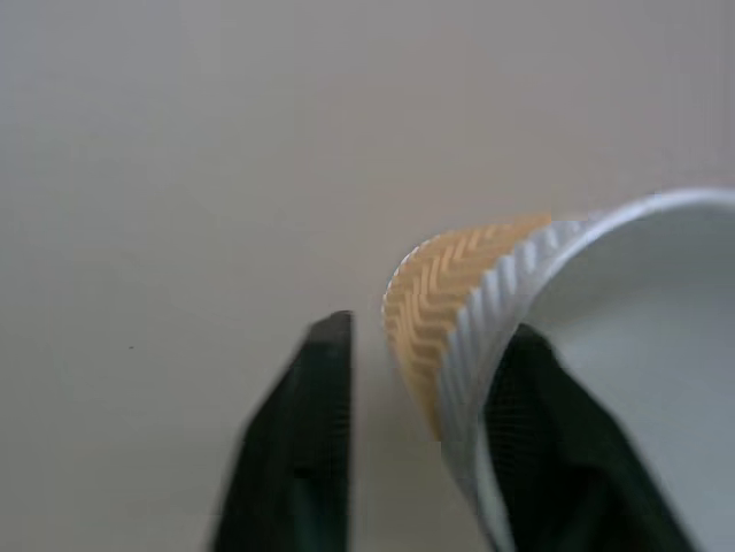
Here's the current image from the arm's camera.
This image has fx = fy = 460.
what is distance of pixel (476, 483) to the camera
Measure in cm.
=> 7.2 cm.
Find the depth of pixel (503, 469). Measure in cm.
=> 7.0 cm from the camera.
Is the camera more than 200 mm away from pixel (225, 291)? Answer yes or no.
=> no
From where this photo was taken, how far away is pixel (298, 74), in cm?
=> 13.3 cm, roughly.
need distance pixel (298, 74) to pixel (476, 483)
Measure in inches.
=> ~4.6 in
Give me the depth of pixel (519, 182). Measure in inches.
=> Maybe 6.1 in.
